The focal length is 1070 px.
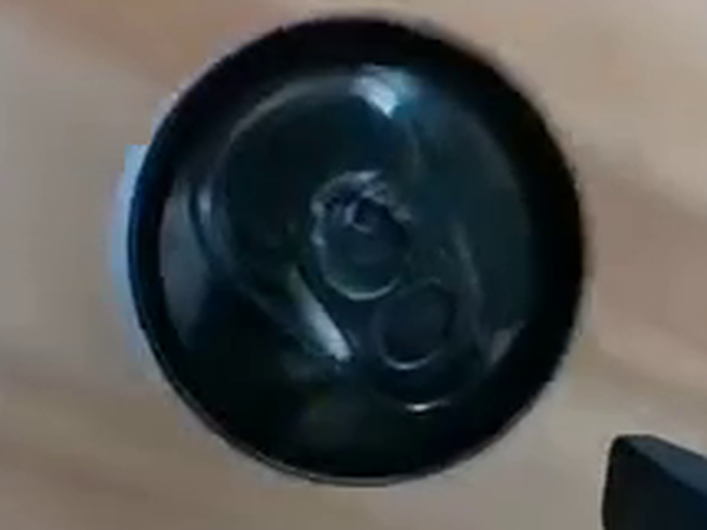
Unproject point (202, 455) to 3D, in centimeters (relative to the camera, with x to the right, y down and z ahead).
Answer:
(-4.0, 5.0, 27.4)

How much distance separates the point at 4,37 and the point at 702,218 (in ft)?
0.65

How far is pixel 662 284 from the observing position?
30.9 centimetres

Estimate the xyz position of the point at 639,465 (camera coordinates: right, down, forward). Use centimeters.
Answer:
(2.7, 1.9, 10.7)

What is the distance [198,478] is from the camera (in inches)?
10.75

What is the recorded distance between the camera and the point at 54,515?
263 mm

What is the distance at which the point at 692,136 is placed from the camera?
31.4 centimetres

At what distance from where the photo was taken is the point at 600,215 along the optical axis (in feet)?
1.00

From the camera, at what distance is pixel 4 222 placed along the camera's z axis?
265 mm

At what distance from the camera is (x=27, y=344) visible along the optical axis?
0.26 metres

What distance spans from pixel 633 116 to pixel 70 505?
18.6 centimetres

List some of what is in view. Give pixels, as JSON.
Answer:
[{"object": "can", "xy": [350, 245]}]

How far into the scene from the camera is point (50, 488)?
0.26 metres

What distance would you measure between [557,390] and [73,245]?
0.445 feet
